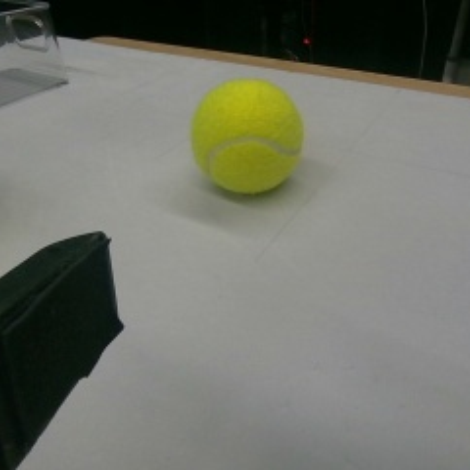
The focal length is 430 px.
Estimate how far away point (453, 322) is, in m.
0.183
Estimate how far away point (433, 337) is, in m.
0.176
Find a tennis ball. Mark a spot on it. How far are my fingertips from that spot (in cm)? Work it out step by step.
Where the fingertips would meet: pixel (320, 267), depth ≈ 11.2 cm
Tennis ball: pixel (245, 136), depth ≈ 22.3 cm
Ahead = object depth − fingertip depth = 22.3 − 11.2 = 11.1 cm
Right of the fingertips ≈ -3.0 cm
Down from the fingertips ≈ -6.1 cm
Straight-line distance = √(ahead² + right² + down²) = √(11.1² + (-3.0)² + (-6.1)²) = 13.0 cm
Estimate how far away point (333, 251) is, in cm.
22.1
